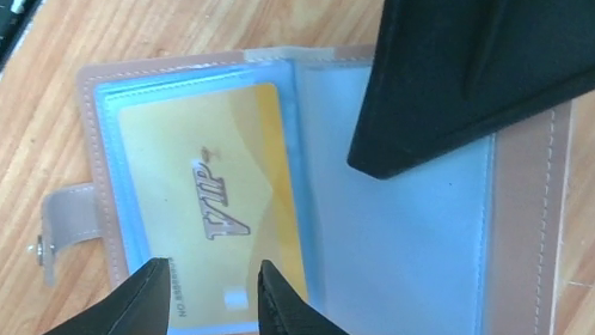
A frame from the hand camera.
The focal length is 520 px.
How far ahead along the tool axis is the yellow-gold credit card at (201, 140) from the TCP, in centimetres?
6.0 centimetres.
